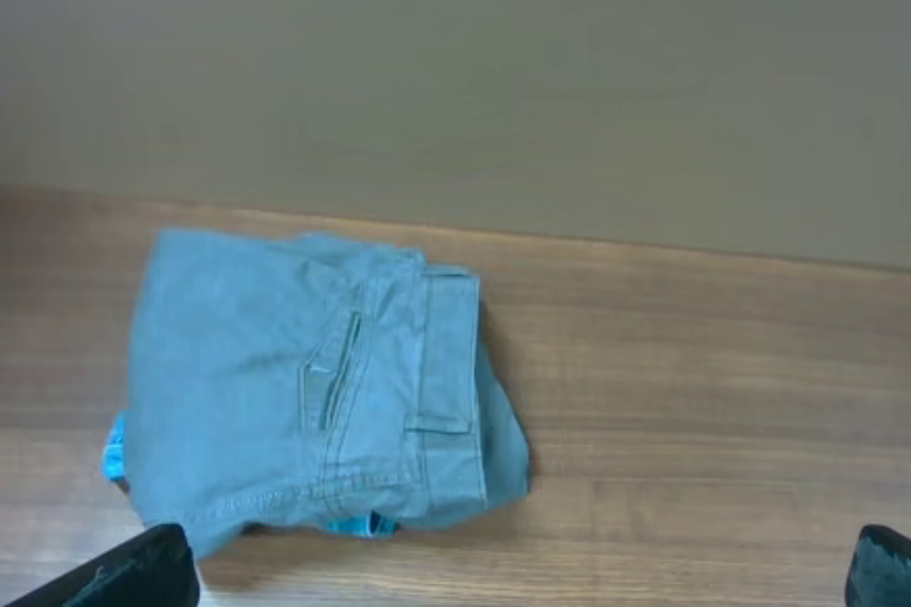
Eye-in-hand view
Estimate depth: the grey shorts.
46.3 centimeters.
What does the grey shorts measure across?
24.9 centimeters.
